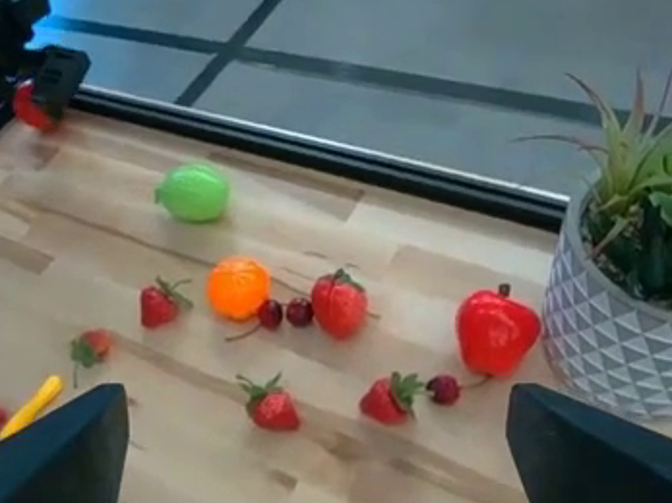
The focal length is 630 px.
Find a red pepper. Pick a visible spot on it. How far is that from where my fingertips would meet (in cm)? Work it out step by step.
Where the fingertips would meet: pixel (337, 410), depth: about 10.9 cm
Red pepper: pixel (496, 331), depth: about 43.1 cm
Forward = object depth - fingertip depth = 43.1 - 10.9 = 32.2 cm
Right of the fingertips: about 14.0 cm
Down from the fingertips: about 0.1 cm
Straight-line distance = sqrt(forward^2 + right^2 + down^2) = sqrt(32.2^2 + 14.0^2 + 0.1^2) = 35.1 cm
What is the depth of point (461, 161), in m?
1.81
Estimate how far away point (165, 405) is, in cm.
50.0
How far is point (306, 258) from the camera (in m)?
0.55
